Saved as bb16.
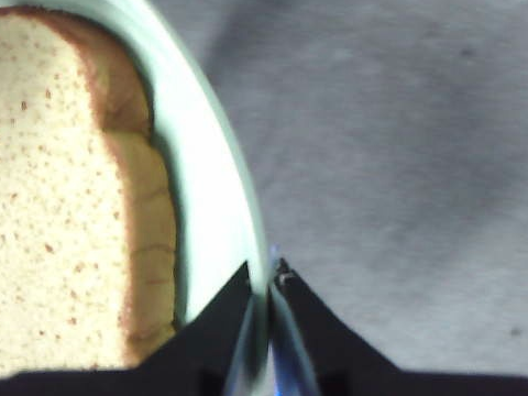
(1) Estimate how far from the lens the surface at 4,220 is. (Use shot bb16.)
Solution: That's 186 millimeters.
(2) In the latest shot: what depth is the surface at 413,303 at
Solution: Roughly 305 millimeters from the viewpoint.
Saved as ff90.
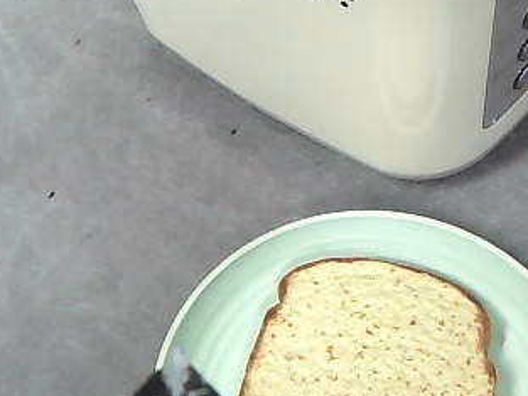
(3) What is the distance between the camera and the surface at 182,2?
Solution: Roughly 415 millimeters.
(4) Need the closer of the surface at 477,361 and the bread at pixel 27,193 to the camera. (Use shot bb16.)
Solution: That's the bread at pixel 27,193.
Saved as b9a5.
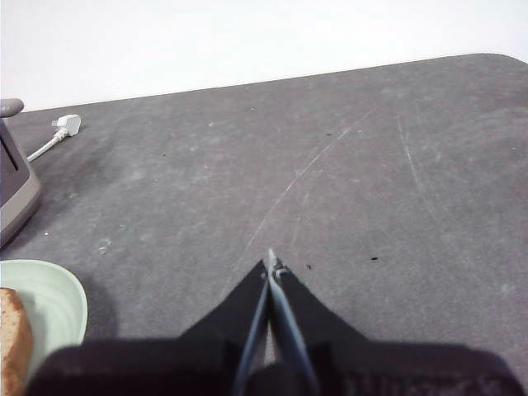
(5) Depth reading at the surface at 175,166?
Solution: The depth is 476 millimeters.
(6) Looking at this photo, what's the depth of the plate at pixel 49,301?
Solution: The camera is 290 millimeters from the plate at pixel 49,301.
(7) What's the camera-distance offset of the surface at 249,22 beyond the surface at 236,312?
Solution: Looks like 606 millimeters.
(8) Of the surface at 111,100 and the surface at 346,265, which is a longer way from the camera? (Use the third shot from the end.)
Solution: The surface at 346,265, by depth.
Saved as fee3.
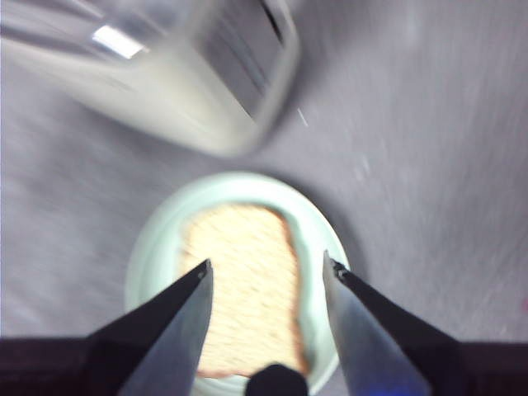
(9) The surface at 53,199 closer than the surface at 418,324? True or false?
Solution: false
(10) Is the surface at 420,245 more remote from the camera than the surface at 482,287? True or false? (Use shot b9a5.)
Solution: true
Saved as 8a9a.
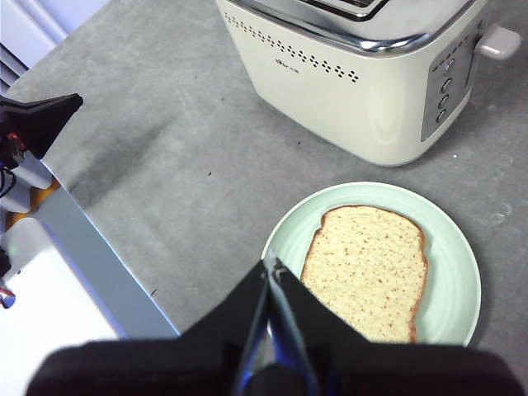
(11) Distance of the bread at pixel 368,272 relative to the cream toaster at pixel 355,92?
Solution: Approximately 165 millimeters.
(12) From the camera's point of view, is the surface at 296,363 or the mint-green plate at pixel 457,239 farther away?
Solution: The mint-green plate at pixel 457,239 sits farther back.
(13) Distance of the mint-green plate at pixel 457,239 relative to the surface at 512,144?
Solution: It comes to 133 millimeters.
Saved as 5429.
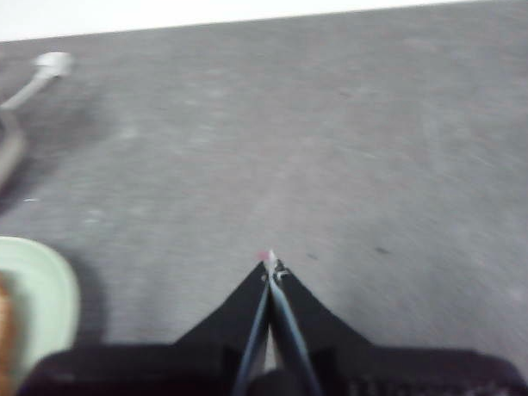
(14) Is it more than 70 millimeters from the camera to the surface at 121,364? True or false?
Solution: false
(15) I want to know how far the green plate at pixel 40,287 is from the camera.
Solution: The depth is 290 millimeters.
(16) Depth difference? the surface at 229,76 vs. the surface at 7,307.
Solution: 278 millimeters.
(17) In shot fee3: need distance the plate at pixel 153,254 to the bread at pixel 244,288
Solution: My estimate is 97 millimeters.
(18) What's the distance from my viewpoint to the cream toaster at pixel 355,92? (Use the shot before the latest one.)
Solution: It's 317 millimeters away.
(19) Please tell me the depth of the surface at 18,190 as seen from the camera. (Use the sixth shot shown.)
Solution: About 392 millimeters.
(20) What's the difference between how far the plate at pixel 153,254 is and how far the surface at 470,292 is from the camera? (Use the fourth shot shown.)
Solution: Close to 61 millimeters.
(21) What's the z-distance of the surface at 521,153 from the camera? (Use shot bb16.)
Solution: It's about 291 millimeters away.
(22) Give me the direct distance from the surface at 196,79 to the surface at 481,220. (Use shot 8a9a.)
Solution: About 431 millimeters, straight-line.
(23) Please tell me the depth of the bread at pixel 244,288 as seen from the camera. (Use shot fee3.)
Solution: Somewhere near 316 millimeters.
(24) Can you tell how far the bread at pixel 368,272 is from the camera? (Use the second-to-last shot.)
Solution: The bread at pixel 368,272 sits about 350 millimeters away.
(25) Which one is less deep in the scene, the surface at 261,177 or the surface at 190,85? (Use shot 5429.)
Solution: Pretty sure it's the surface at 261,177.
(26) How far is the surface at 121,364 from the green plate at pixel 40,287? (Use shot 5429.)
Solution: About 279 millimeters.
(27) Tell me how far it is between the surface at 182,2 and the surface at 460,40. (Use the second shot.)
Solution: Roughly 160 millimeters in a straight line.
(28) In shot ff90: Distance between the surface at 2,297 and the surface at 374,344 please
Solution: Close to 222 millimeters.
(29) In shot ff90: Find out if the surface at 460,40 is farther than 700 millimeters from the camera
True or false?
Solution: false
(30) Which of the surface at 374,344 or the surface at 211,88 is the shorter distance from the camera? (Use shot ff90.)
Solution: Should be the surface at 374,344.
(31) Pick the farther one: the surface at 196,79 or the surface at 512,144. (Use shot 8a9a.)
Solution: I'd go with the surface at 196,79.
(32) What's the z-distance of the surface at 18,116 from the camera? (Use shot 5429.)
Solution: I'd say 509 millimeters.
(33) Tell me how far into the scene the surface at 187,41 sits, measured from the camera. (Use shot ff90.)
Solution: 454 millimeters.
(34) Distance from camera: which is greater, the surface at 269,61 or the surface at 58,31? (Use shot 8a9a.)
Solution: The surface at 58,31 is further.
